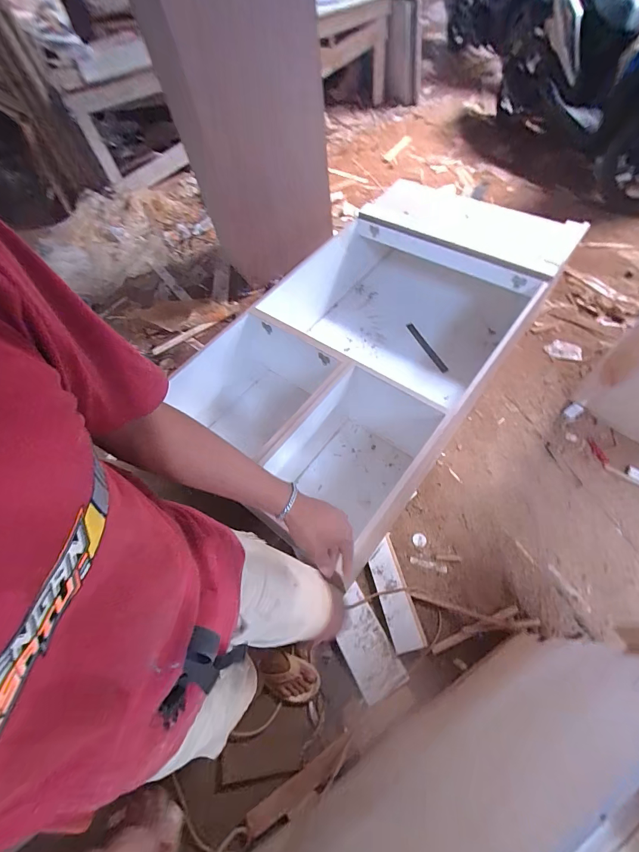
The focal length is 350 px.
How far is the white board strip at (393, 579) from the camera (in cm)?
124.6
